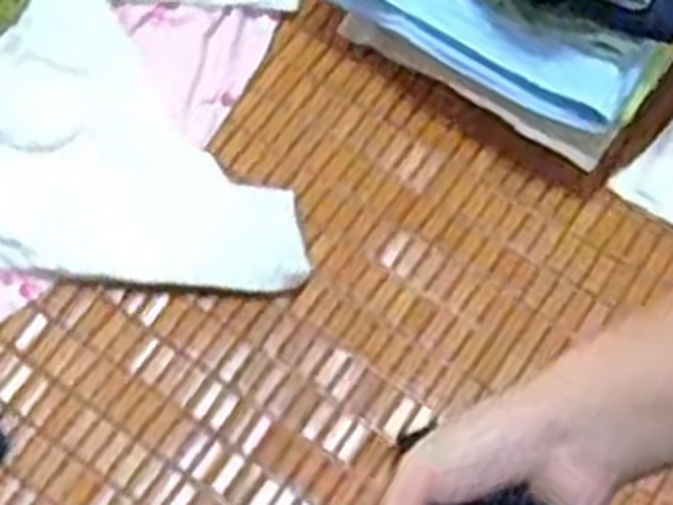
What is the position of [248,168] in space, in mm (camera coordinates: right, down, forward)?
(-63, -60, 934)

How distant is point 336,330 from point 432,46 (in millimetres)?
204

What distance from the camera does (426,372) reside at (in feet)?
2.926

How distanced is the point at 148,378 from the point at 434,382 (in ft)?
0.637

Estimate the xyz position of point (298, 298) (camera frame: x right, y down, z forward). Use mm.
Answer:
(-27, 31, 906)

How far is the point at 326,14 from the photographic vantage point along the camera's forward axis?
990 millimetres

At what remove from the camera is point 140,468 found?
0.878m

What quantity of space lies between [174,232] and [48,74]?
5.92 inches

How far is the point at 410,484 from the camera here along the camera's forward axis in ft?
1.770

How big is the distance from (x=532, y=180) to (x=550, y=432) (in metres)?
0.450

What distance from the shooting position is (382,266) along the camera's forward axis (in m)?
0.921

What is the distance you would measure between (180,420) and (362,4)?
310mm

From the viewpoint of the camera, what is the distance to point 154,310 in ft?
2.985

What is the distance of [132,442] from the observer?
88.2 centimetres

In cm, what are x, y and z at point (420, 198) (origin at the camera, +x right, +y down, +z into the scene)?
(5.9, -3.9, 94.4)

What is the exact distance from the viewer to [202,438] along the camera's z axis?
88.6 cm

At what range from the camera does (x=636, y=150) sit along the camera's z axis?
96.4cm
